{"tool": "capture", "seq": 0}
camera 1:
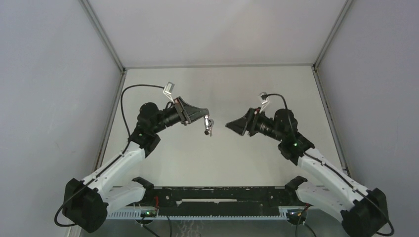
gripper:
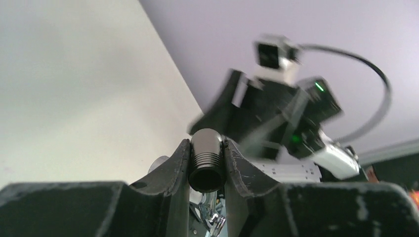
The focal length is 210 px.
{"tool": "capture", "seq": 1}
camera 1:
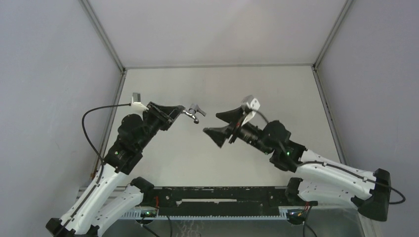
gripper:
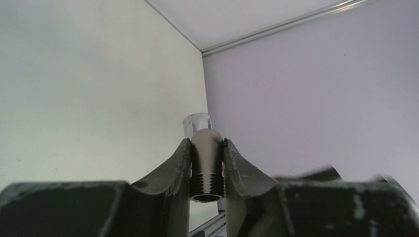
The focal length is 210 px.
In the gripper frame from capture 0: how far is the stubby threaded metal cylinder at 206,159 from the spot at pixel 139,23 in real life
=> 26.6 in.
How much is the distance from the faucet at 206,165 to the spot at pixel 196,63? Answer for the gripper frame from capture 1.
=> 33.0 in.
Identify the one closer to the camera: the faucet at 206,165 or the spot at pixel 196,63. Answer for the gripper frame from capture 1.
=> The faucet at 206,165.
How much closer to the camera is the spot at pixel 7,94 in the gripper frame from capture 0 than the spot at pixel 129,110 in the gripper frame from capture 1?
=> 8.1 in.
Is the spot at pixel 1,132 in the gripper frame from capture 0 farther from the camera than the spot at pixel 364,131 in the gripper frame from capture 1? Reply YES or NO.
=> NO.
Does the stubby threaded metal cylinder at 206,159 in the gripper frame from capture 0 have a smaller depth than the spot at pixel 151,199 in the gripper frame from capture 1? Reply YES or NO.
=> NO.
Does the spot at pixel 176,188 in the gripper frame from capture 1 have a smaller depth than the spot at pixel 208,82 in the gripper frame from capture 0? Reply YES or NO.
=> YES.
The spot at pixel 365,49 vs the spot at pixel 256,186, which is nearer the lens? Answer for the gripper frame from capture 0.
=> The spot at pixel 256,186.
